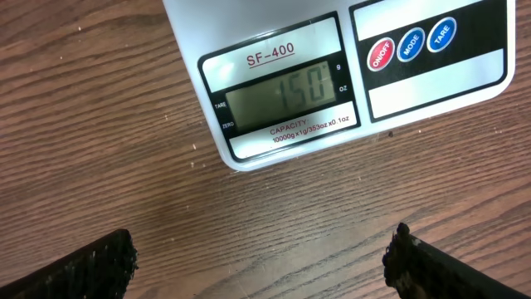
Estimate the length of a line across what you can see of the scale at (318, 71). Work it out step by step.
Real size ≈ 15.5 cm
Edges: (193, 85), (508, 85)
Size in pixels = 508 - 193 = 315 px
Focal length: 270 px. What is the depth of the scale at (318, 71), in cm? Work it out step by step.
Depth = focal length × real size / size in pixels = 270 × 15.5 / 315 = 13.3 cm
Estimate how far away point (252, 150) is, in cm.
14.1
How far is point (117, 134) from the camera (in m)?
0.156
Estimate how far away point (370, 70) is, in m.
0.130
